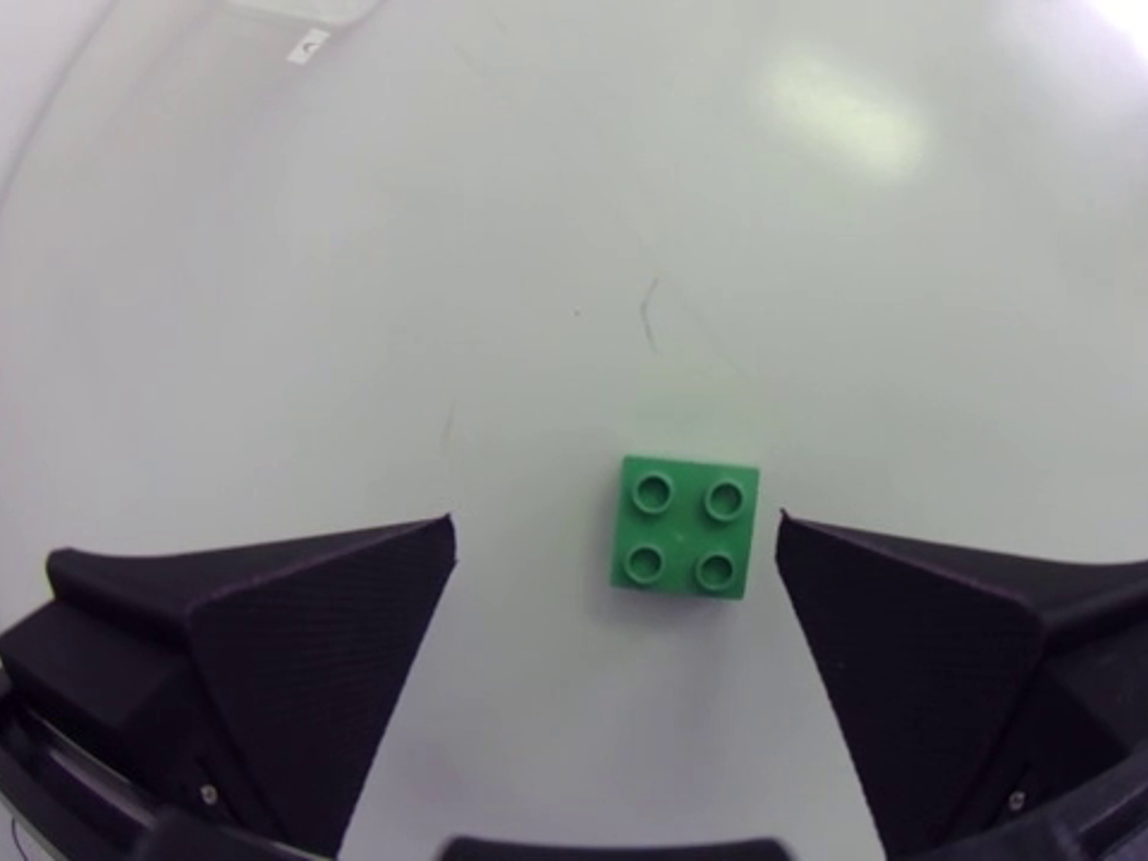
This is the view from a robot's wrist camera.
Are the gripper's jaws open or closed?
The gripper's jaws are open.
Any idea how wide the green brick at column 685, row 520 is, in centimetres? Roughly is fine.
3 cm
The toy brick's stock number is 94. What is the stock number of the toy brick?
It is 94.
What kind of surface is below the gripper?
It is a smooth, whitish surface with a few faint marks on it.
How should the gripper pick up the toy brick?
Center the jaws around the brick, then close them gently on its two opposite flat sides and lift straight up.
